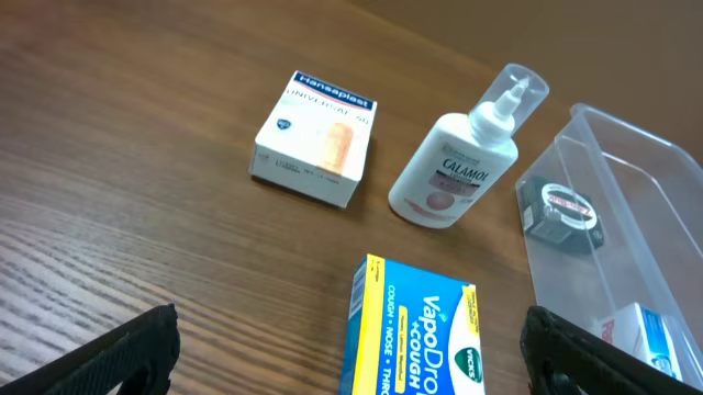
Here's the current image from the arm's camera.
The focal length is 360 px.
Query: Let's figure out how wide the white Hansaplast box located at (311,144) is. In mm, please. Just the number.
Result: 78
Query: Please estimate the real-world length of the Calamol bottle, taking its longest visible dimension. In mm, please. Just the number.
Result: 140
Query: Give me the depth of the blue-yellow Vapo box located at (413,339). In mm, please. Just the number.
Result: 203
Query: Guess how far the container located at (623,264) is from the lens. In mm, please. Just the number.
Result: 221
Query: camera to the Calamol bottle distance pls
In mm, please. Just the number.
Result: 239
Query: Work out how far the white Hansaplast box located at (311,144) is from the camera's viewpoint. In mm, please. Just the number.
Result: 262
